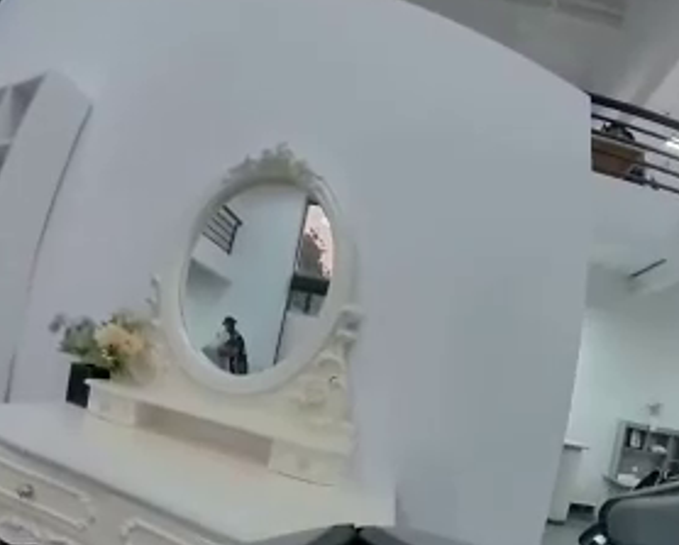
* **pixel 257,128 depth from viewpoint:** 1.29 meters
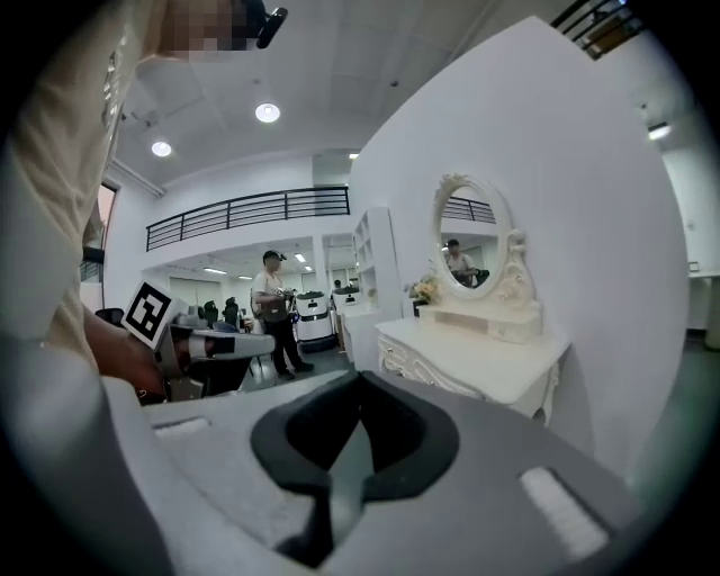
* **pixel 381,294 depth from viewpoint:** 1.89 meters
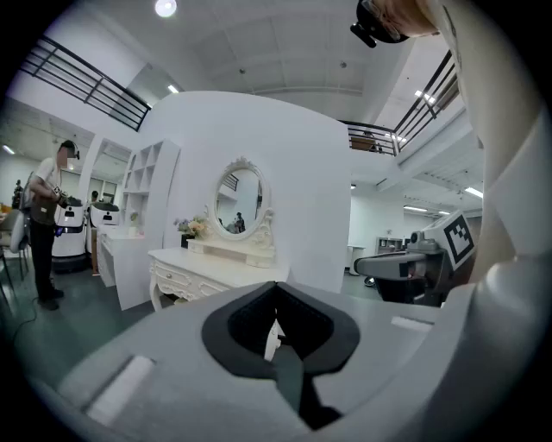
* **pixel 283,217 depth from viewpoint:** 1.07 meters
